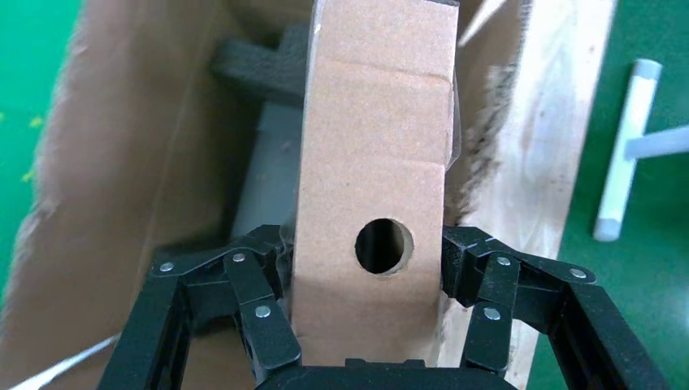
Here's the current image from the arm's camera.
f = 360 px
What's the distance to the surface at (554, 80) from the camera position? I need it in inches. Digits only.
Answer:
17.0
How far back from the lens is the surface at (7, 192)? I need it in inches. Digits only.
Answer:
18.4
How long would a straight line from the surface at (554, 80) to the surface at (52, 87) be? I need it in inches. Digits only.
Answer:
25.3
how far the surface at (558, 39) from the surface at (18, 19)
I need it in inches. Digits only.
Answer:
27.0
What depth does the camera see the surface at (558, 39) at? I need it in inches. Digits only.
Answer:
16.9
